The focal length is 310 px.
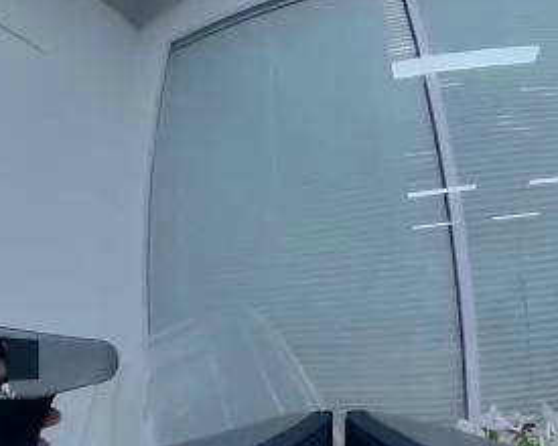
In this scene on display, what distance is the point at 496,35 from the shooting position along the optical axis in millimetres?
696

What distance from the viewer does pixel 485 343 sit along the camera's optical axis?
1.870ft

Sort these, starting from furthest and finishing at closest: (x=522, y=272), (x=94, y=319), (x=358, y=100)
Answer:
(x=94, y=319) > (x=358, y=100) > (x=522, y=272)

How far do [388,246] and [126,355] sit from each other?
91.1 cm

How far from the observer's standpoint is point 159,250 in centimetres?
102.7

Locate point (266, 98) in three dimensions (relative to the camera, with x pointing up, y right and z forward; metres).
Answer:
(0.395, -0.047, 0.969)

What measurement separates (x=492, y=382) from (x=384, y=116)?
0.744 meters

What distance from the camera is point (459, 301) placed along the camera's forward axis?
0.621m

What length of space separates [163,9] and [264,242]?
1.260m

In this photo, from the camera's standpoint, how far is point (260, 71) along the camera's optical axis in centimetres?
100.6

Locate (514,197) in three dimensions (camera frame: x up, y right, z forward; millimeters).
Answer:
(77, 559, 606)

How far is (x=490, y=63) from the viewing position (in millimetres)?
691

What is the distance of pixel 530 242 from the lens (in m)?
0.568

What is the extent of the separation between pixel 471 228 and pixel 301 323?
0.497 meters

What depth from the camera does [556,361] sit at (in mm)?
479

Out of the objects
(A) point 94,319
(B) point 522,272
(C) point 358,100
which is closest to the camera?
(B) point 522,272

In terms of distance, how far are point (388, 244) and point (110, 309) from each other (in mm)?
961

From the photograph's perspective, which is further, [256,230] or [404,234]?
[256,230]

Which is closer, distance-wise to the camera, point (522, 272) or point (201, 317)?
point (522, 272)

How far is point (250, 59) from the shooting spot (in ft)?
3.405

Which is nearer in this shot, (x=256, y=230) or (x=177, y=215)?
(x=256, y=230)

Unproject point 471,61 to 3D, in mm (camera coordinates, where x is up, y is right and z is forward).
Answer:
(476, 514, 716)

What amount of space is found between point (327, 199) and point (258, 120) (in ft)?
1.163
